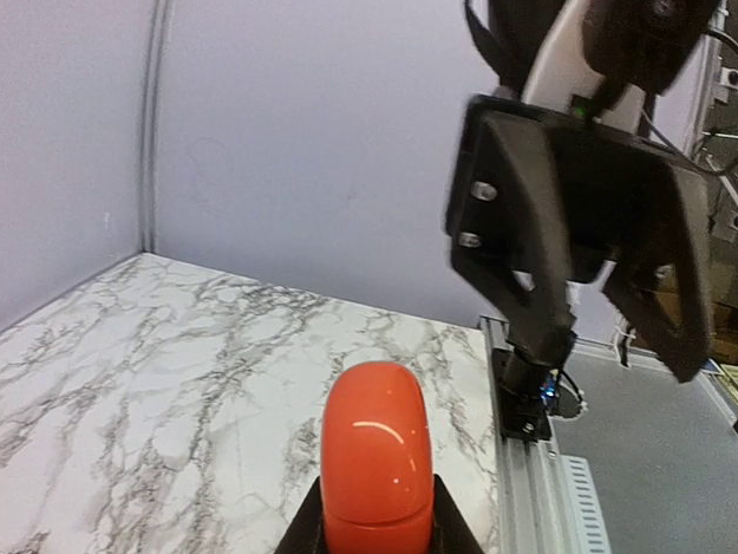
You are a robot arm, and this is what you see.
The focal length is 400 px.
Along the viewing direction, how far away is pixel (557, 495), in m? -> 0.357 m.
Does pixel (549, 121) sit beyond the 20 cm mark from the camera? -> No.
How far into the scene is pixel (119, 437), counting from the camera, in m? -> 0.338 m.
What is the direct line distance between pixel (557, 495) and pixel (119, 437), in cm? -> 47.3 cm.
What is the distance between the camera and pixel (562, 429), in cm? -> 45.9 cm.
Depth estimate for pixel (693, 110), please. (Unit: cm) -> 49.0 cm.
